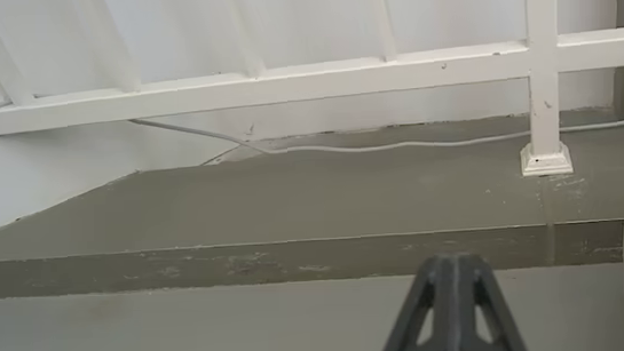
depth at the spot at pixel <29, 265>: 96.1 centimetres
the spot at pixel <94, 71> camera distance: 105.5 centimetres
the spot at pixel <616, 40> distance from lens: 67.5 centimetres
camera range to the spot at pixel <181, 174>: 108.9 centimetres
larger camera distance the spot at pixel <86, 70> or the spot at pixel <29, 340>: the spot at pixel <86, 70>
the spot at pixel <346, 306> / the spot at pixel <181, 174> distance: 46.4 centimetres
